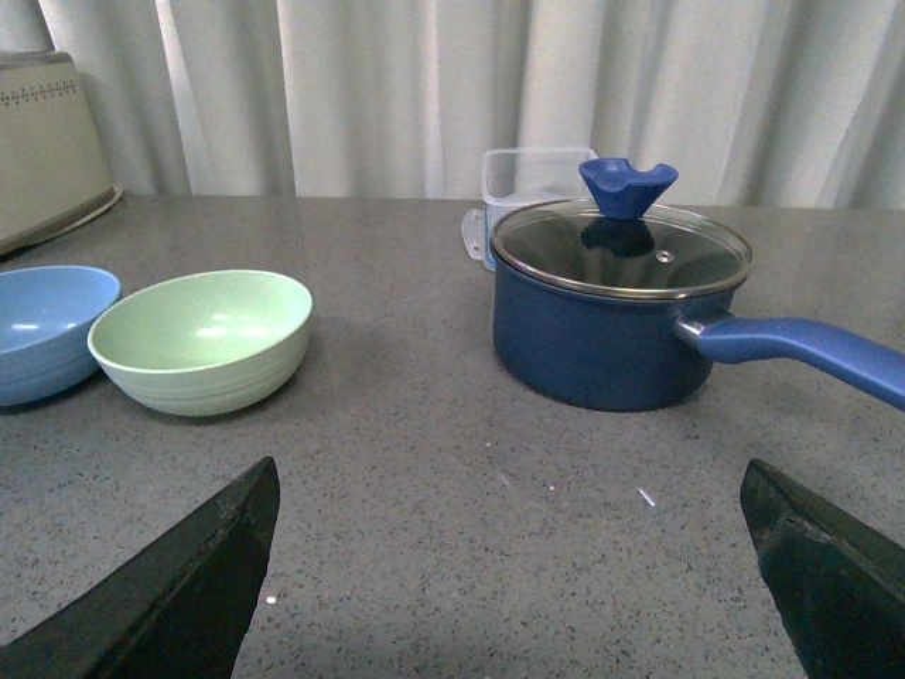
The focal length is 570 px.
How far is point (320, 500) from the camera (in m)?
0.301
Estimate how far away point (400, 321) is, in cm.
47.6
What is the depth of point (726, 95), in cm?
67.3
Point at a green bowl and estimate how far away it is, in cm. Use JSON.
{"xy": [205, 341], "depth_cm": 41.9}
